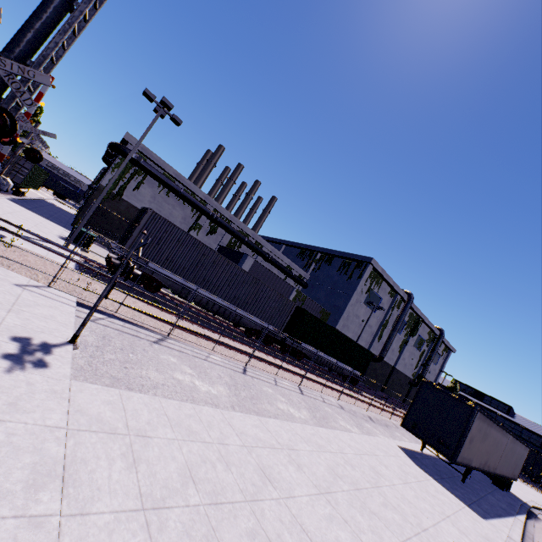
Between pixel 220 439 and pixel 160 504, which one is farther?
pixel 220 439

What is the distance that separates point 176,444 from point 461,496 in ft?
44.8

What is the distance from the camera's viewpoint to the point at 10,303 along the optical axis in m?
5.97

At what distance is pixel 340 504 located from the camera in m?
5.64

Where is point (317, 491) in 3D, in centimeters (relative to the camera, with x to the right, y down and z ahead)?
(96, 458, 562)

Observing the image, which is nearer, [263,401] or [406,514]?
[406,514]

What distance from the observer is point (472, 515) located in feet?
32.4

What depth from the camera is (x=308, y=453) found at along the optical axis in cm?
714

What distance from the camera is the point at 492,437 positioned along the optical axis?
48.7 ft

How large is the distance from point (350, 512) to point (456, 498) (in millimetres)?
8886

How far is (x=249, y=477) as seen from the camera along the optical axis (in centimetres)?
484

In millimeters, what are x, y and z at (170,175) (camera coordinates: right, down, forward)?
(-11248, -10679, 30375)

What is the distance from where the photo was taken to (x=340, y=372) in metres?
26.1

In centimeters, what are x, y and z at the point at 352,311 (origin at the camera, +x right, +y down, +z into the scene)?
(1154, 568, 3828)

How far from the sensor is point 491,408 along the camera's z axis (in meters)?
55.0

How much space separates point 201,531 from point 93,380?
3.97 m

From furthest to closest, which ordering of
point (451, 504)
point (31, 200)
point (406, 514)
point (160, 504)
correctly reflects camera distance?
point (31, 200)
point (451, 504)
point (406, 514)
point (160, 504)

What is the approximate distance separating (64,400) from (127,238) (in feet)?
38.5

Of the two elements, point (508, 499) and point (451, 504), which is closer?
point (451, 504)

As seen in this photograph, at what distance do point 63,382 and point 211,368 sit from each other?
5.78 meters

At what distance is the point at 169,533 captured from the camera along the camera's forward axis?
3.09 metres

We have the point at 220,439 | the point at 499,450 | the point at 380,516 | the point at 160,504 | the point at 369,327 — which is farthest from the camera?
the point at 369,327

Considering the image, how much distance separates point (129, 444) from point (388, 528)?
5759 millimetres
